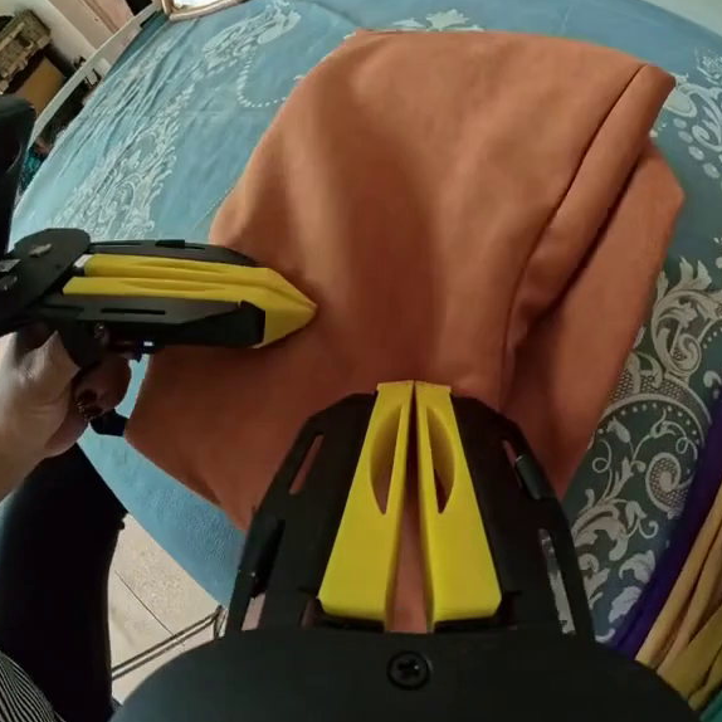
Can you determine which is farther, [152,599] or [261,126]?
[152,599]

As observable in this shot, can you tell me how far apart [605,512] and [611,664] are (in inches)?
8.42

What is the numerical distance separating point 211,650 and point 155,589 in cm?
140.1

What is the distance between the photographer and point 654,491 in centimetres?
18.4

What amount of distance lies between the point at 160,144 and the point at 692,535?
32.58 inches

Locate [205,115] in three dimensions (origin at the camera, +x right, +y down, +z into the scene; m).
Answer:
(-0.261, -0.398, 0.473)

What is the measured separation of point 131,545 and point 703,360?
1.558 m

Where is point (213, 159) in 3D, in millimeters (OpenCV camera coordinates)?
(-208, -276, 425)

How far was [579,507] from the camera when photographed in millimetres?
199

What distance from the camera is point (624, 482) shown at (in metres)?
0.193

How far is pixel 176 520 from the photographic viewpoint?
28.8 centimetres

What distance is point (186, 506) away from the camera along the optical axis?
0.943ft

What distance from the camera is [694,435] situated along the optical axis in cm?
18.2

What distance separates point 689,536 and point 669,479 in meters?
0.046

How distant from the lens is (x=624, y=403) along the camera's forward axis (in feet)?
0.680

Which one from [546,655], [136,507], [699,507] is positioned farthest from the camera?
[136,507]

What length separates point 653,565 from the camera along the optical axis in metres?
0.168

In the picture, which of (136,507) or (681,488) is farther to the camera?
(136,507)

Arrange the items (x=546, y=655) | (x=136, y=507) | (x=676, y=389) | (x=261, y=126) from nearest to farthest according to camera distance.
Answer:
(x=546, y=655), (x=676, y=389), (x=136, y=507), (x=261, y=126)

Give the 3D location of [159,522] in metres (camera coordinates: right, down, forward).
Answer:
(-0.204, 0.151, 0.296)

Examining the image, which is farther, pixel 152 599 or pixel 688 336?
pixel 152 599

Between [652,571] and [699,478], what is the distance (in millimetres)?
78

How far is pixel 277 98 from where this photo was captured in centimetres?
42.3
